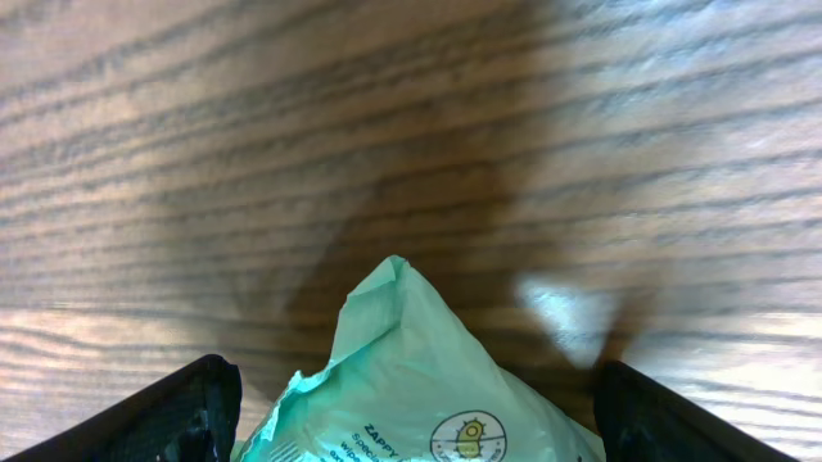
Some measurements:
Question: How far is the green wipes packet displaced sideways from the gripper fingers? Tell me briefly.
Answer: Should be 0.001m right.

Question: Estimate how far from the lens the green wipes packet is. Tell me briefly.
Answer: Somewhere near 0.077m.

